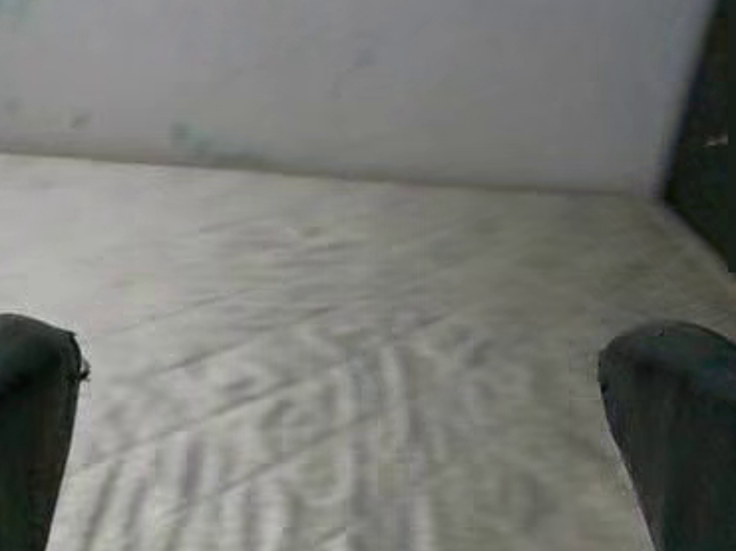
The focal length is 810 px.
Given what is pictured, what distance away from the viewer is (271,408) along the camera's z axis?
2.662ft

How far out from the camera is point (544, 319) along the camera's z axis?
3.423 feet

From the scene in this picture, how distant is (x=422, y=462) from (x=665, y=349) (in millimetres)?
686

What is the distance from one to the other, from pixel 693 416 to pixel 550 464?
72.8cm

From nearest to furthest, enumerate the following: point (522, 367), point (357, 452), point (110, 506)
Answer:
1. point (110, 506)
2. point (357, 452)
3. point (522, 367)

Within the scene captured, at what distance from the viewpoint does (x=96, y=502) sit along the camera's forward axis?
0.663 meters

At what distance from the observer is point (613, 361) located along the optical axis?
110 mm

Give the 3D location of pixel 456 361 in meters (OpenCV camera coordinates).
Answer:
(0.097, 0.097, 0.930)

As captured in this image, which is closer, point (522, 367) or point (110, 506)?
point (110, 506)

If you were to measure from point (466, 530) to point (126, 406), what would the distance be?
34.6cm

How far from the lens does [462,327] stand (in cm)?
100.1

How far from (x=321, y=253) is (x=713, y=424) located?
1.070 metres

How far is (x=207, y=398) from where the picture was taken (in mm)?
812

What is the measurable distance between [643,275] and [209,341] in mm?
632

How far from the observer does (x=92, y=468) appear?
70.0cm

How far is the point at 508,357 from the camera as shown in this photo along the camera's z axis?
0.951 meters

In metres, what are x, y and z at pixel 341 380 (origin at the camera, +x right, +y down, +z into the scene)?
(-0.031, 0.113, 0.870)

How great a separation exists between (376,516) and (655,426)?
2.049ft

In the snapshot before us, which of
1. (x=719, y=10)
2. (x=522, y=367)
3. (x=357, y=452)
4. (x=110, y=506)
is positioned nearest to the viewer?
(x=110, y=506)

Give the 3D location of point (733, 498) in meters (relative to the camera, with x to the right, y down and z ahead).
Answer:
(0.035, 0.021, 0.081)

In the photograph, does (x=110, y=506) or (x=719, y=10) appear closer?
(x=110, y=506)

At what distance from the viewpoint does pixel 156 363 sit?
0.861 meters
